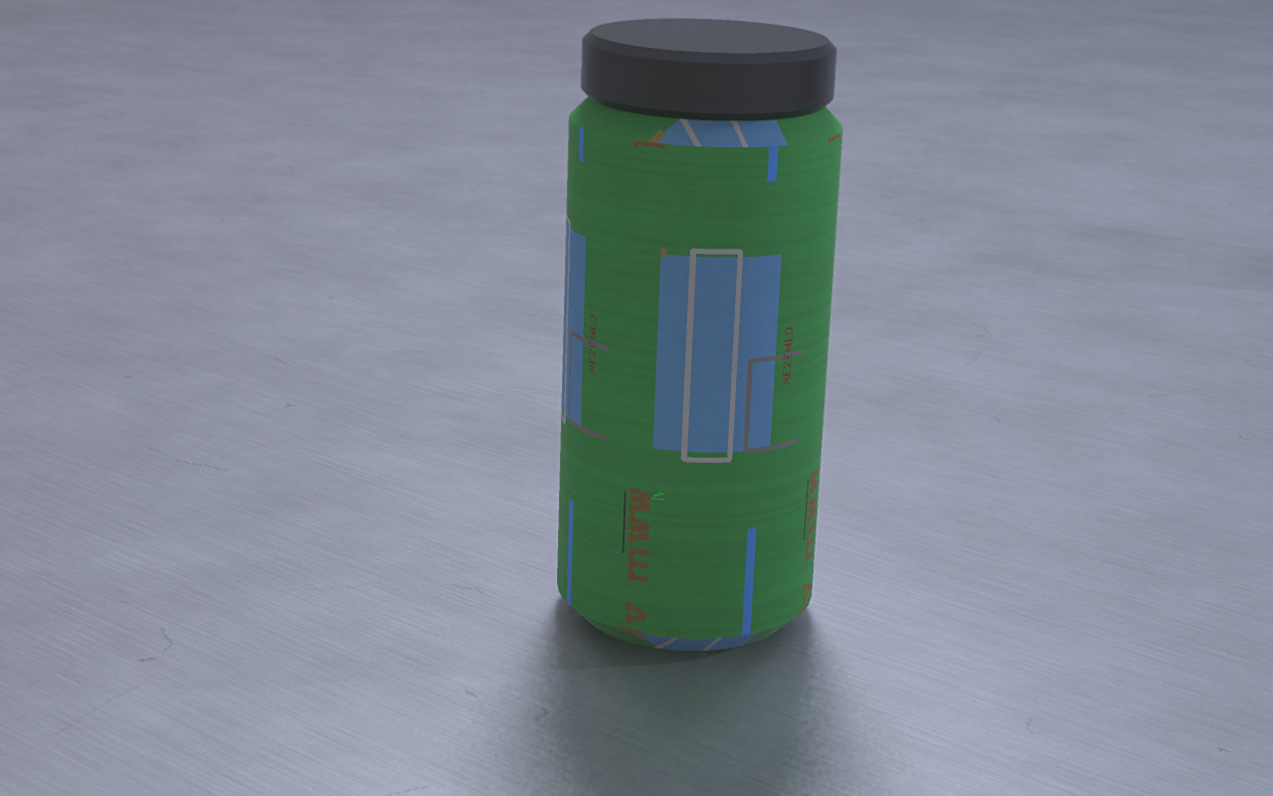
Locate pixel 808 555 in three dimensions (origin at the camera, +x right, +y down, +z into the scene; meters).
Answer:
(0.042, 0.038, 0.504)

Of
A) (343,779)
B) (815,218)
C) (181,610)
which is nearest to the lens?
(343,779)

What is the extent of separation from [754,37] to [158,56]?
3.020 ft

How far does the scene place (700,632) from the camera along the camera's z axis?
490 mm

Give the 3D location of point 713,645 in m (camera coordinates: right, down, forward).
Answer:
(0.018, 0.059, 0.495)

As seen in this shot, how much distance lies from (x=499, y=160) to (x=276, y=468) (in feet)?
1.515

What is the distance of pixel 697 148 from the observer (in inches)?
17.87

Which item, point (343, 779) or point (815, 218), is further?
point (815, 218)

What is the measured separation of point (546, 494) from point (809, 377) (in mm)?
134

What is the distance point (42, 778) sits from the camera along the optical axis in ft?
1.402

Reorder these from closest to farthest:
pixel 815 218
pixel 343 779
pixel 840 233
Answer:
pixel 343 779, pixel 815 218, pixel 840 233

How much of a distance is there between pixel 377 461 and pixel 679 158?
197 mm

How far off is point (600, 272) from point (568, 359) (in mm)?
29

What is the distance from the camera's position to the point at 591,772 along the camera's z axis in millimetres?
438

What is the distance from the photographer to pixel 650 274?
46.5 centimetres

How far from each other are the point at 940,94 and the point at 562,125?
10.92 inches

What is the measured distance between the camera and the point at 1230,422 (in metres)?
0.682

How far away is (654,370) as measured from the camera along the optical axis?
1.546 ft

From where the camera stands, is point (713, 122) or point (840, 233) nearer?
point (713, 122)

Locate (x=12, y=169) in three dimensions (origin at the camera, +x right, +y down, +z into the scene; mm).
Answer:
(-298, -109, 985)

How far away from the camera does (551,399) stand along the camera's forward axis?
0.679 metres

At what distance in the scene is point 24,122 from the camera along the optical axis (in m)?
1.097
